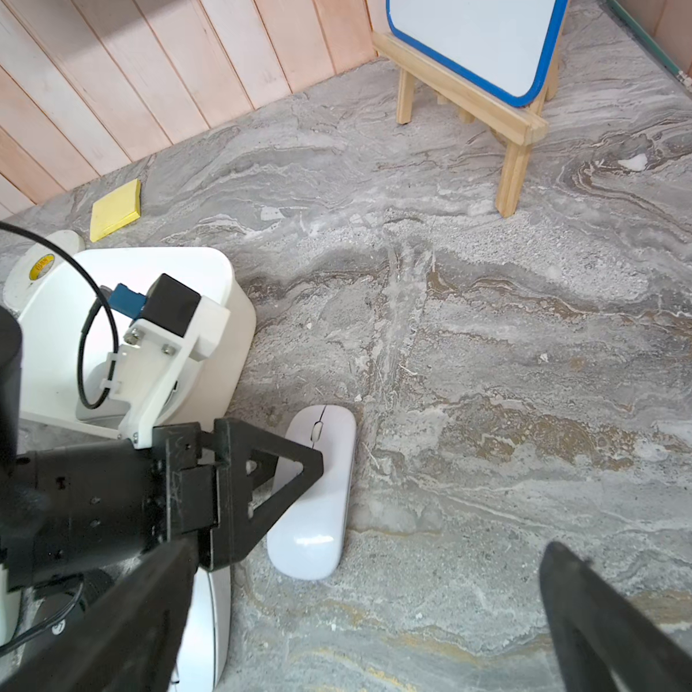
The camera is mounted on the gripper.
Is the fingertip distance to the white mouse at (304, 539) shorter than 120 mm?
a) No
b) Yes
a
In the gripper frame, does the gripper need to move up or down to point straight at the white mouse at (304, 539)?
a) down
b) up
a
